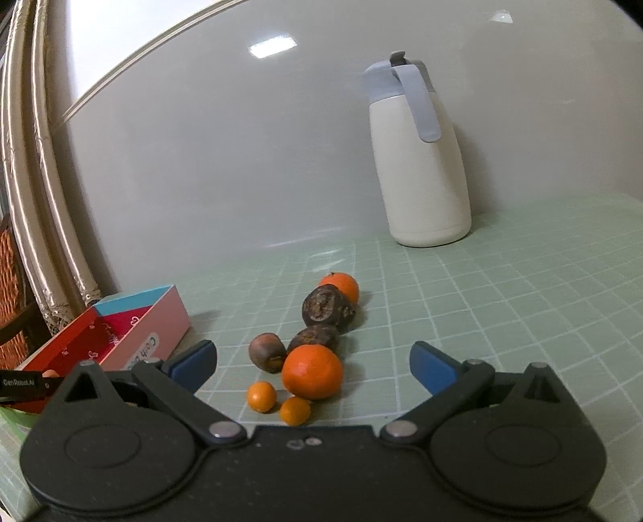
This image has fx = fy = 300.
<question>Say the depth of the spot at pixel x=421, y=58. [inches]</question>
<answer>15.1 inches</answer>
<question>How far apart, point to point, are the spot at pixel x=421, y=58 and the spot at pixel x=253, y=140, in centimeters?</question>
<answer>33.2 centimeters</answer>
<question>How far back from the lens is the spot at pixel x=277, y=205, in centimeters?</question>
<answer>53.0 centimeters</answer>
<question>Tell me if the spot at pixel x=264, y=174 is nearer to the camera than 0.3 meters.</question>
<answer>no</answer>
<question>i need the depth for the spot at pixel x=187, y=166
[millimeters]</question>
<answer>530 millimeters</answer>
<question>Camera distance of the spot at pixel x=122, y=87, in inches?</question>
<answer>18.9 inches</answer>
